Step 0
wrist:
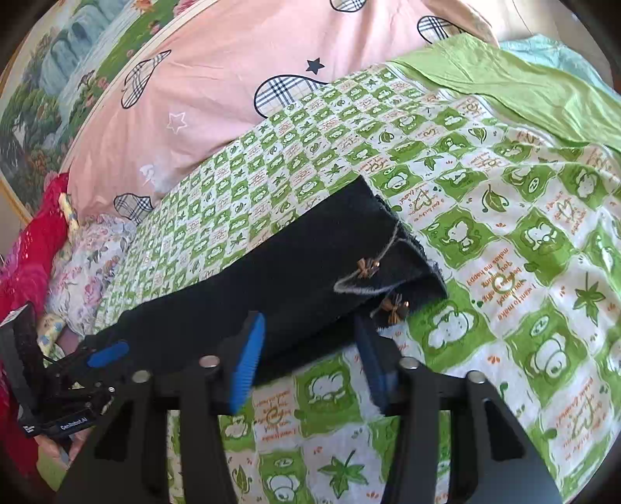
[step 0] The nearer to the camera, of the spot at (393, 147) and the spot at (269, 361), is the spot at (269, 361).
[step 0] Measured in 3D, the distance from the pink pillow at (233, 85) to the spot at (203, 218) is 319 mm.
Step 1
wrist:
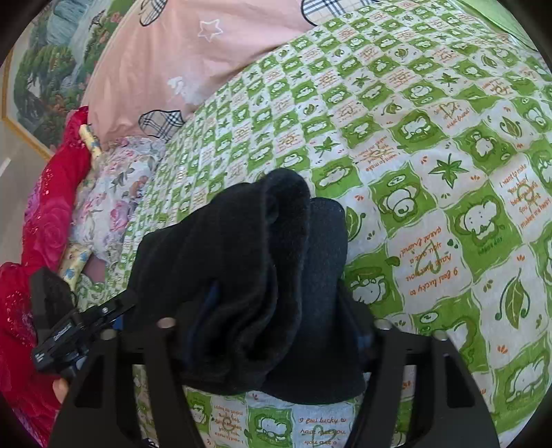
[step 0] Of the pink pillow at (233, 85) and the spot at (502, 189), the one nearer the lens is the spot at (502, 189).
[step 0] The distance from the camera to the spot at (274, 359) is 150 mm.
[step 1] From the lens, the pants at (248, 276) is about 93 mm away.
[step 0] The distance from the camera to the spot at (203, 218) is 427 mm.
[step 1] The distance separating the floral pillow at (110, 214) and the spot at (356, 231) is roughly 613 mm.
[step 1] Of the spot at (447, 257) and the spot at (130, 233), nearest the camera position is the spot at (447, 257).
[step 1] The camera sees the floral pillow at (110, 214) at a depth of 468 mm.
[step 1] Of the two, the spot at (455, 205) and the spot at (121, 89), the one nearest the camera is the spot at (455, 205).
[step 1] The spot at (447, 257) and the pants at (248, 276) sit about 103 mm from each other.
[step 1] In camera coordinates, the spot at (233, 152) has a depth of 302 mm.
